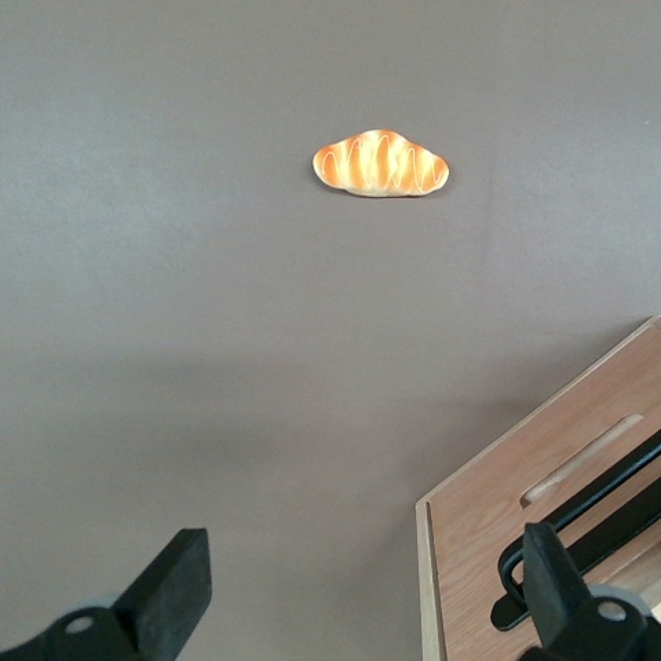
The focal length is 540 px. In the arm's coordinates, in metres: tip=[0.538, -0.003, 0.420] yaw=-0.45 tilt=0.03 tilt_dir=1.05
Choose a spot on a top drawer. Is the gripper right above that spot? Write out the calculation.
Top drawer: pixel (606, 475)
Going straight down, the gripper lands at: (389, 335)
Error right in the picture ≈ 0.138 m
Error up in the picture ≈ -0.056 m
Picture right, in the arm's axes = (cos(yaw), sin(yaw)) = (cos(-0.45), sin(-0.45)) = (0.900, -0.435)
Picture up, in the arm's axes = (-sin(yaw), cos(yaw)) = (0.435, 0.900)
Move = error right * picture right + error up * picture up = 0.138 * (0.900, -0.435) + (-0.056) * (0.435, 0.900) = (0.100, -0.110) m
Target = tip + move = (0.538, -0.003) + (0.100, -0.110) = (0.638, -0.113) m
Length of the move = sqrt(0.100^2 + (-0.110)^2) = 0.149 m
Lined up (within 0.02 m)? 0.149 >= 0.02, so no
